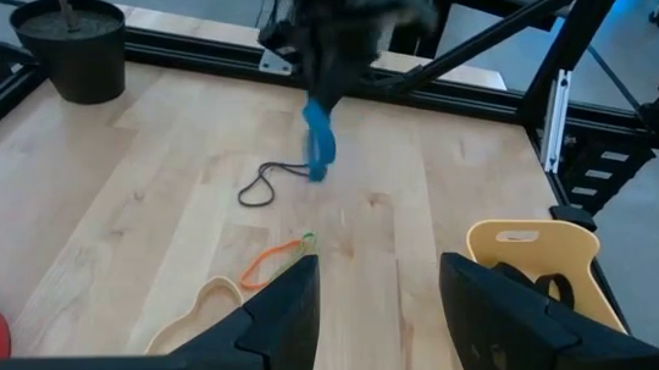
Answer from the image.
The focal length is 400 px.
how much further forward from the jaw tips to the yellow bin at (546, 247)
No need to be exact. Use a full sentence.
The gripper's remaining advance to be level with the yellow bin is 26 cm.

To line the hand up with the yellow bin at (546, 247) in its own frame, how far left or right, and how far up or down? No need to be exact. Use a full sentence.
The sideways and vertical offset from the gripper's axis to the yellow bin at (546, 247) is 20 cm to the right and 13 cm down.

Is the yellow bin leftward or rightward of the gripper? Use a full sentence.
Compared with the jaws, the yellow bin is off to the right.

